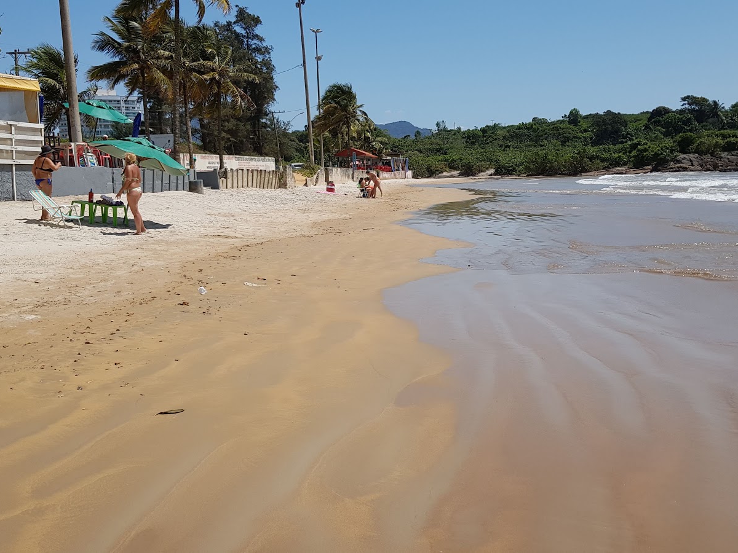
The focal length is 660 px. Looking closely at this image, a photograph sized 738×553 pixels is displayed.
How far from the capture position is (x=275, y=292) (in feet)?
22.5

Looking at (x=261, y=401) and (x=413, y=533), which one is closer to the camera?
(x=413, y=533)

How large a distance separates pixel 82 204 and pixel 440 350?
8949 millimetres

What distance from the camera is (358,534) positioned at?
8.15ft

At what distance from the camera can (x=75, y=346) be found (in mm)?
4644

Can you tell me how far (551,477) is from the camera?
2.90 meters

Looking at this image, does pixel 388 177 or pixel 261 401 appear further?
pixel 388 177

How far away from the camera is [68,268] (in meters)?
7.89

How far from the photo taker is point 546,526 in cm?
253

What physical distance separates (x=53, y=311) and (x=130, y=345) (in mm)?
1472

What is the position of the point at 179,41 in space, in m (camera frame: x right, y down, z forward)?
(-6.73, -8.35, 23.31)

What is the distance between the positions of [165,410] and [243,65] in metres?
45.6

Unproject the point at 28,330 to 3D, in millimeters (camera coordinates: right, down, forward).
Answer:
(-2633, 416, 5083)

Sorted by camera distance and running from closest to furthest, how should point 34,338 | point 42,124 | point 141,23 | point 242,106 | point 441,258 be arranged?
1. point 34,338
2. point 441,258
3. point 42,124
4. point 141,23
5. point 242,106

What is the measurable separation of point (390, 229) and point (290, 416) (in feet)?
37.3

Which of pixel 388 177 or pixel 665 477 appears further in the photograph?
pixel 388 177

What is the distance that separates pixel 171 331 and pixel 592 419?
10.5ft

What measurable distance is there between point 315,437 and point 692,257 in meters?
7.72

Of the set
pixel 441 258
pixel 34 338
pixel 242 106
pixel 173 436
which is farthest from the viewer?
pixel 242 106

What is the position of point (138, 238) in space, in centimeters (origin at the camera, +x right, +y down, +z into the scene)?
(-386, -64, 1100)

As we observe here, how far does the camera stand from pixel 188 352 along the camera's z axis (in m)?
4.59

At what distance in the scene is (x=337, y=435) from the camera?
10.9 feet

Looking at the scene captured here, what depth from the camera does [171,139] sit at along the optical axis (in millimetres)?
27218
